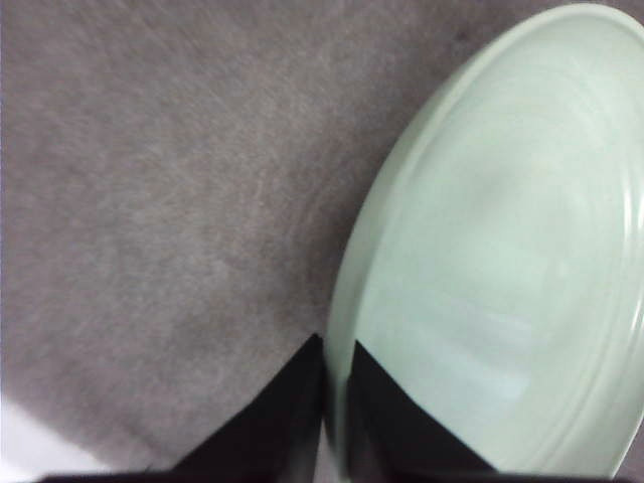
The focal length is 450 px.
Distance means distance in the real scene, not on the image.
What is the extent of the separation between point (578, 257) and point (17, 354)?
230 millimetres

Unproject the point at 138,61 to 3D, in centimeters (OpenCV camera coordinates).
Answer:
(-7.9, -7.4, 18.9)

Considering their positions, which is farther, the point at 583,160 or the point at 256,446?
the point at 583,160

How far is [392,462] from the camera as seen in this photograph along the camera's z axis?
64 mm

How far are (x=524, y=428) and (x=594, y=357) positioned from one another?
0.159 ft

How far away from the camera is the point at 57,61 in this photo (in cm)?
18.1

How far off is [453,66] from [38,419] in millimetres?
239

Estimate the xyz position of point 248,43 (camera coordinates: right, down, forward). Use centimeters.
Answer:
(-3.6, -8.6, 19.9)

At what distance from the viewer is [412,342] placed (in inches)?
6.12

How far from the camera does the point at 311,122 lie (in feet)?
0.672

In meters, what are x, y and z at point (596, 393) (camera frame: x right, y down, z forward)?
(0.120, 0.069, 0.206)

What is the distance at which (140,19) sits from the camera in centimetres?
18.9

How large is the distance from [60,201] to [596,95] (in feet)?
0.684

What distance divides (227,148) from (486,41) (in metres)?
0.139

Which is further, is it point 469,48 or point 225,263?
point 469,48

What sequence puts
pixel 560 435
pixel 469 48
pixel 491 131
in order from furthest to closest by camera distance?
pixel 469 48, pixel 560 435, pixel 491 131

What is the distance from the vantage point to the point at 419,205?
0.482 feet

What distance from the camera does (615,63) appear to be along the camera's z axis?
0.163 m

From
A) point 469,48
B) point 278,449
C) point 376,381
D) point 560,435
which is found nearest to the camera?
point 278,449

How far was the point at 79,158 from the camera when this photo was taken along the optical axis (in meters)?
0.184

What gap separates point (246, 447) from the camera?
64mm

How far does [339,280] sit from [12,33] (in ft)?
0.561

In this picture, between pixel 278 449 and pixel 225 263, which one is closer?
pixel 278 449
